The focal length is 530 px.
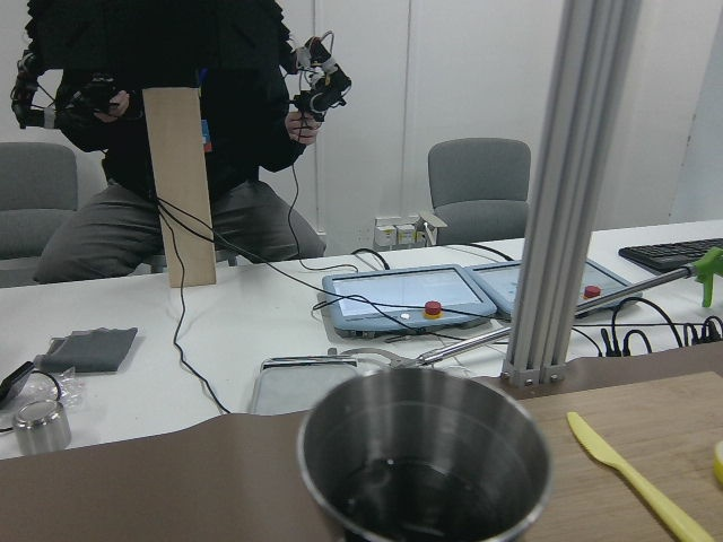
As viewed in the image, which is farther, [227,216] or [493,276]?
[227,216]

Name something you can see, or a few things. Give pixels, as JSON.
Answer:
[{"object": "little wine", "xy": [408, 503]}]

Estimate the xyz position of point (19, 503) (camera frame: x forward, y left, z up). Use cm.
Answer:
(44.0, 28.9, -19.4)

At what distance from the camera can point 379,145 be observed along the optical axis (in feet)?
7.98

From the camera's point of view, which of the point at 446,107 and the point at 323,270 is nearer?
the point at 323,270

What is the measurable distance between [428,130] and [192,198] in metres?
1.67

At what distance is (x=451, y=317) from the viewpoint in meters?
0.90

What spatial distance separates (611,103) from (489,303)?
0.50 meters

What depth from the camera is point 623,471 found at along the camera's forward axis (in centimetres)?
46.3

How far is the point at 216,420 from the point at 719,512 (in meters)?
0.46

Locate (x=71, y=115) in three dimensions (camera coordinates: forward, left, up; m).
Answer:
(1.244, 0.689, 0.376)

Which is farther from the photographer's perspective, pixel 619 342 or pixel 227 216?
pixel 227 216

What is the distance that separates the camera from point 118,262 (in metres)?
1.21

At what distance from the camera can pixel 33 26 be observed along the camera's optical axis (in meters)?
0.86

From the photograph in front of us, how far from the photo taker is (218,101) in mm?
1391

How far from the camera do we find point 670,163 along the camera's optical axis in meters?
2.23

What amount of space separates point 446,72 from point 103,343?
2.01 meters

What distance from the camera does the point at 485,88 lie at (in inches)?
96.80
